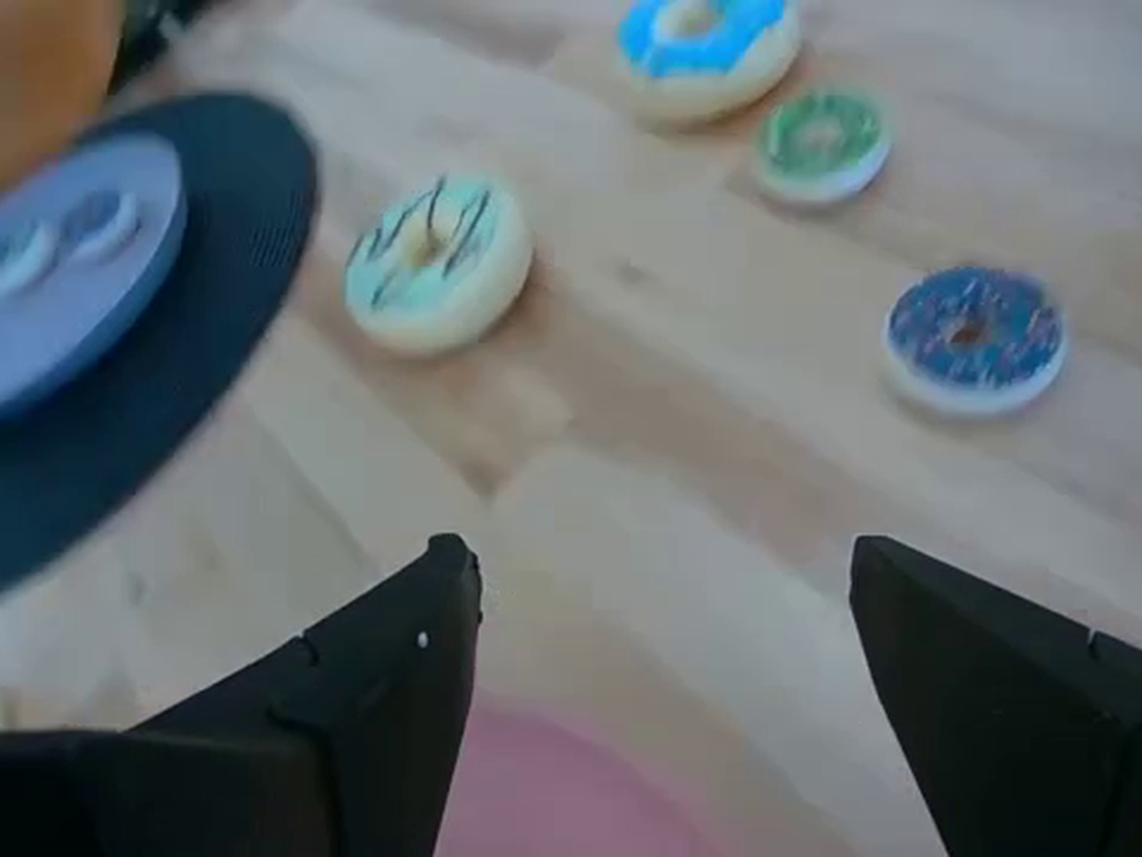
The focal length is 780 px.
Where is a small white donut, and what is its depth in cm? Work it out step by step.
Location: (436, 270)
Opposite edges: (372, 335), (511, 196)
Size in the image = sqrt((511 - 372)^2 + (335 - 196)^2) = 197 px
Actual size ≈ 7.8 cm
Distance = focal length * actual size / size in the image = 780 * 7.8 / 197 = 30.9 cm
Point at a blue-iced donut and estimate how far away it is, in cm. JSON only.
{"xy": [976, 334], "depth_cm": 22.2}
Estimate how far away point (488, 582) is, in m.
0.252
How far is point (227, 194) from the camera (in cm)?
43.6
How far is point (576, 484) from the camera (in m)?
0.260
